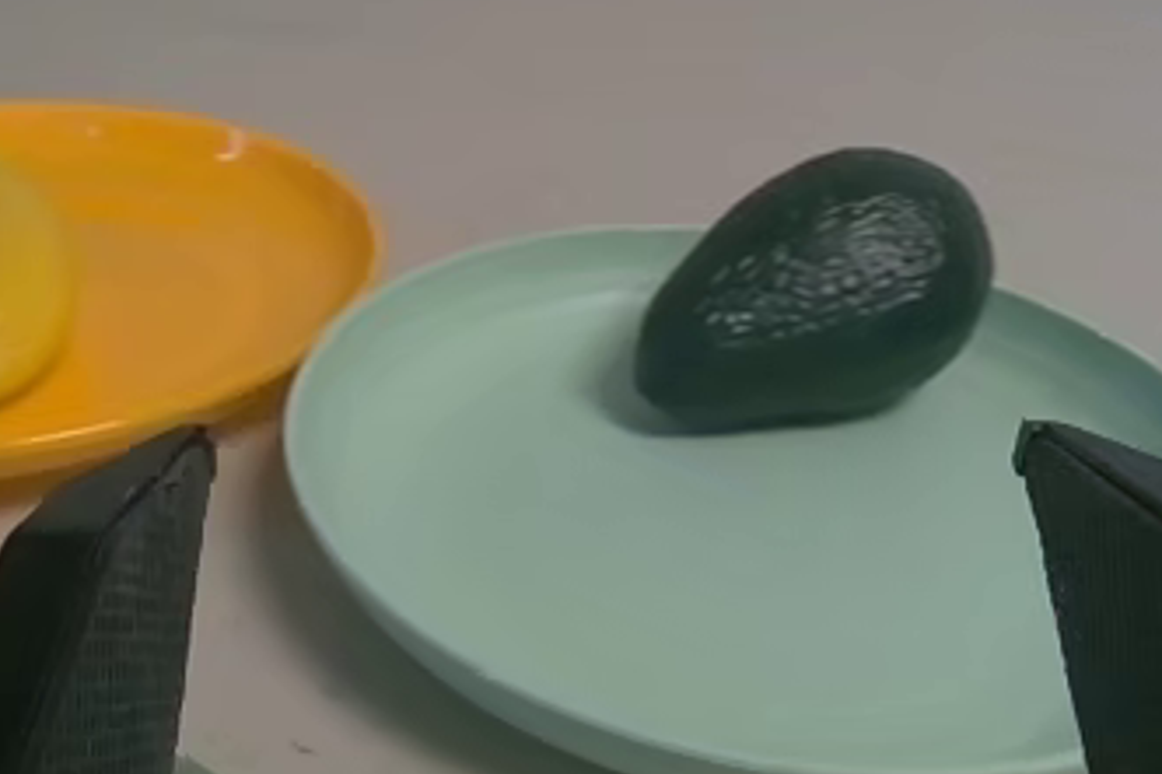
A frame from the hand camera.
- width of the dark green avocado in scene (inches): 2
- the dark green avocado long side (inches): 3
